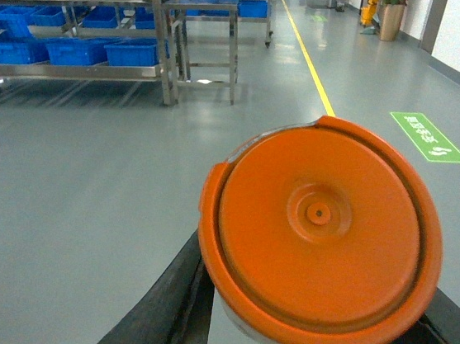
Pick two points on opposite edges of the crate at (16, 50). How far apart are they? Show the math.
Actual size ≈ 15.5 cm
Endpoints: (16, 41), (17, 63)
Apparent size = √((17 - 16)² + (63 - 41)²) = 22 px
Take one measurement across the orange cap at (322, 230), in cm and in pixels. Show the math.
Actual size ≈ 4.9 cm
Endpoints: (199, 230), (439, 230)
Apparent size = 439 - 199 = 240 px
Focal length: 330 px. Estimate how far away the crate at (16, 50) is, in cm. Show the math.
Distance from the camera = focal length · actual size / apparent size = 330 · 15.5 / 22 = 232.5 cm
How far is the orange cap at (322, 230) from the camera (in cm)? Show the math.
Distance from the camera = focal length · actual size / apparent size = 330 · 4.9 / 240 = 6.7 cm
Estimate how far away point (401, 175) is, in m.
0.07
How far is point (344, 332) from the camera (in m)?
0.06
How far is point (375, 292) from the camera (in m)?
0.06
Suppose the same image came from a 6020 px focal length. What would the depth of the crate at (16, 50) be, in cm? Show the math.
Distance from the camera = focal length · actual size / apparent size = 6020 · 15.5 / 22 = 4241.4 cm
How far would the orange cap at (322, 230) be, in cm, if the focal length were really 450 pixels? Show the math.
Distance from the camera = focal length · actual size / apparent size = 450 · 4.9 / 240 = 9.2 cm
